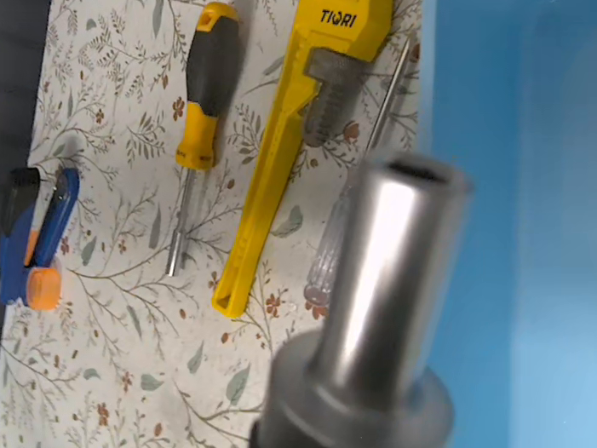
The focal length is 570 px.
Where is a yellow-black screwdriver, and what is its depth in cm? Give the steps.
Location: (206, 85)
Opposite edges: (166, 274), (226, 5)
Span in the image = √((226 - 166)² + (274 - 5)²) = 276 px
Actual span ≈ 18.8 cm
Depth = focal length · actual span / span in the image = 570 · 18.8 / 276 = 38.8 cm
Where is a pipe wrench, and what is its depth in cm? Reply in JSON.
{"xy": [312, 111], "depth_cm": 32.4}
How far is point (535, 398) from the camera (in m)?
0.237
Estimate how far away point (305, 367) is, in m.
0.065
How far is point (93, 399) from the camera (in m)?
0.504
